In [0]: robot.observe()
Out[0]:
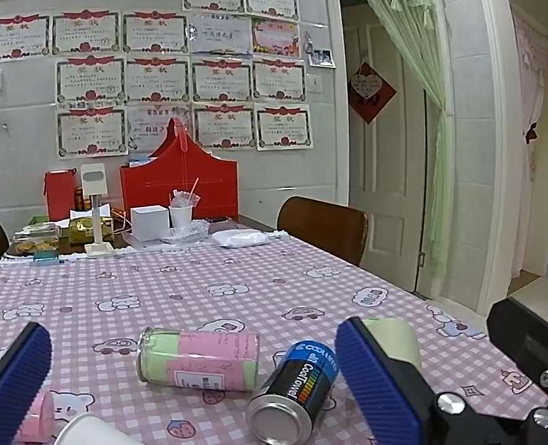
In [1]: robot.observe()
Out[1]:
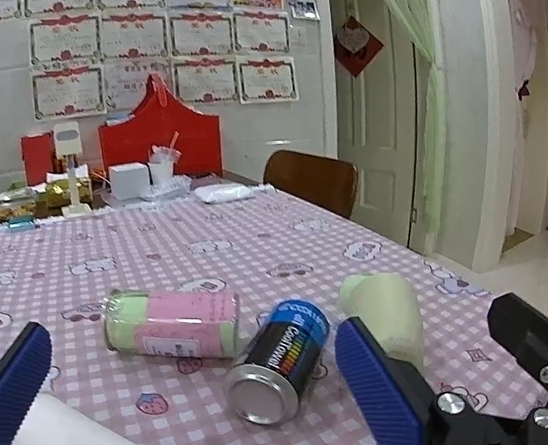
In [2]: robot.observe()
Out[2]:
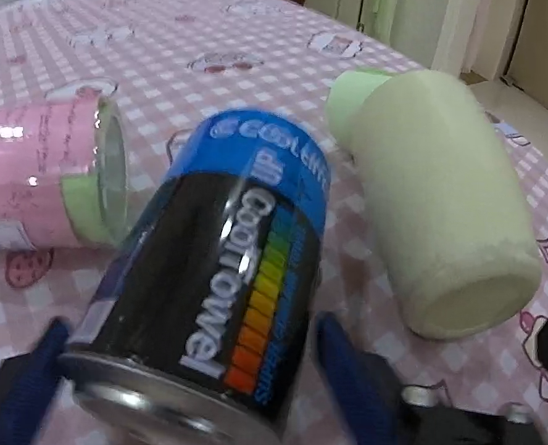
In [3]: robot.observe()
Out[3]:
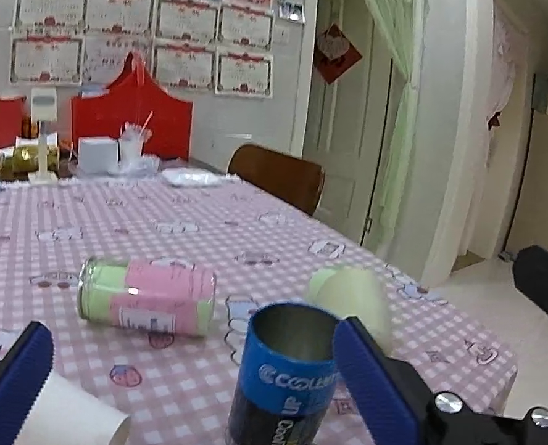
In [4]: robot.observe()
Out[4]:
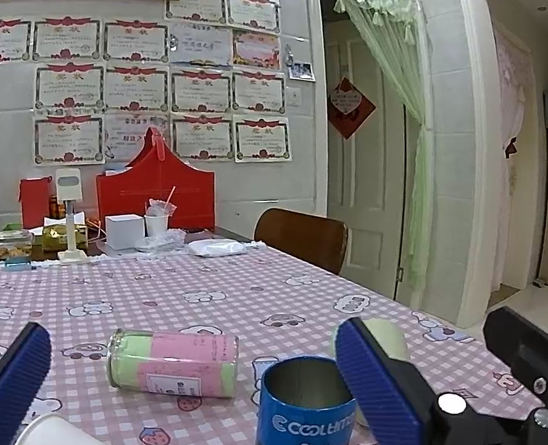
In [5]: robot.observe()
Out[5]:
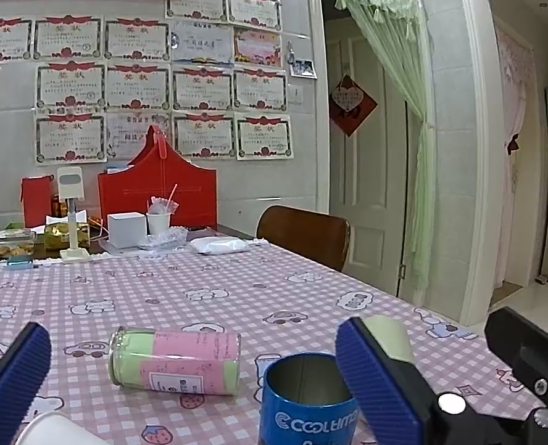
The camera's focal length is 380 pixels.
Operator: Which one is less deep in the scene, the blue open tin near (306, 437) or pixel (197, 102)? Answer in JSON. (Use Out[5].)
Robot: {"result": "blue open tin near (306, 437)"}
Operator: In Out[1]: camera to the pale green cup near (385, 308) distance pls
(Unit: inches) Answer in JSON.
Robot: {"result_in": 13.2}
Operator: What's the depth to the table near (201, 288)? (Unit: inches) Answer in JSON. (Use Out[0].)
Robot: {"result_in": 27.9}
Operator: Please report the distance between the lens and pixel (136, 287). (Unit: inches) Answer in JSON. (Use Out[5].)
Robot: {"result_in": 27.2}
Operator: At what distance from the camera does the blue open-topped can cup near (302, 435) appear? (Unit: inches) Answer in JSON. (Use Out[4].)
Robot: {"result_in": 7.8}
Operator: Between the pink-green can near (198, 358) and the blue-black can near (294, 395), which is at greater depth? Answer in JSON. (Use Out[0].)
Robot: {"result": "pink-green can"}
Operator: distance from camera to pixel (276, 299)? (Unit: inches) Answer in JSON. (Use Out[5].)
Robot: {"result_in": 26.3}
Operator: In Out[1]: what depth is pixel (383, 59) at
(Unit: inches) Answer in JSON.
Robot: {"result_in": 87.8}
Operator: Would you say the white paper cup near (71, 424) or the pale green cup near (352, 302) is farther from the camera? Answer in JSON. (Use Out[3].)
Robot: {"result": "pale green cup"}
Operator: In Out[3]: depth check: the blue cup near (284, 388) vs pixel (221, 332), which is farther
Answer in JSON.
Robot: {"result": "pixel (221, 332)"}
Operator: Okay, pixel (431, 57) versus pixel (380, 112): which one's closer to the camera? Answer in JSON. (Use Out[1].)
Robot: {"result": "pixel (431, 57)"}
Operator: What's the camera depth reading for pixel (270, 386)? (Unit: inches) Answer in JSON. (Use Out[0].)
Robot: {"result_in": 12.9}
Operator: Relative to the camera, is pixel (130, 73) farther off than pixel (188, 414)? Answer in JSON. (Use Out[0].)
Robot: {"result": true}
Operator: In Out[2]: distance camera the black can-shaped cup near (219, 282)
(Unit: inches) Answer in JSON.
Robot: {"result_in": 3.4}
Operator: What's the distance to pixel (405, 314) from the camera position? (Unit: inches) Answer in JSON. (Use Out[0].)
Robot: {"result_in": 24.0}
